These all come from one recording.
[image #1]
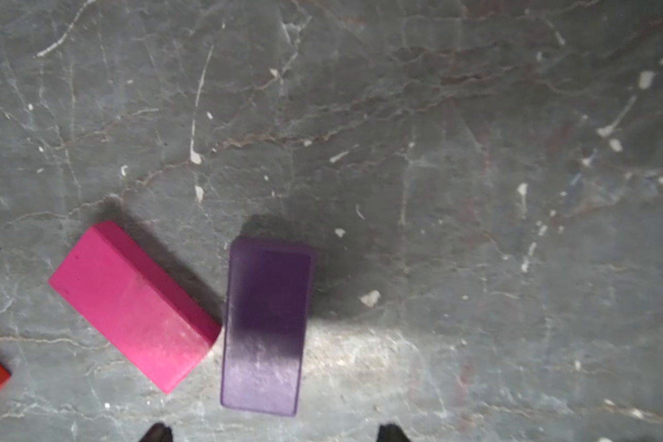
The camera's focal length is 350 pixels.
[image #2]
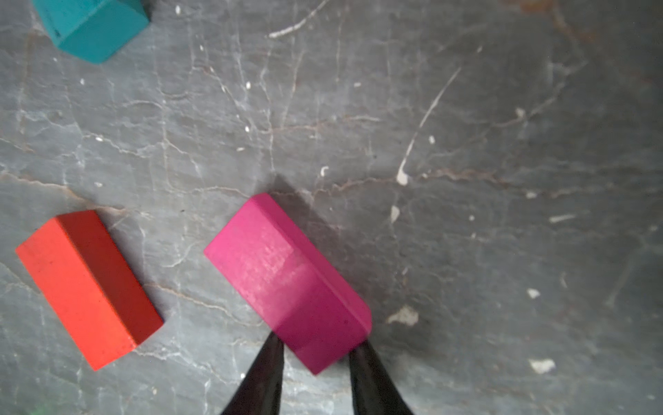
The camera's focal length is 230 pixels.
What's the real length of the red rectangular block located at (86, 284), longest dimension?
6.0 cm

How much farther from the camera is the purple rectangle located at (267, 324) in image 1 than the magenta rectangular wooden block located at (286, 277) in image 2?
4.7 cm

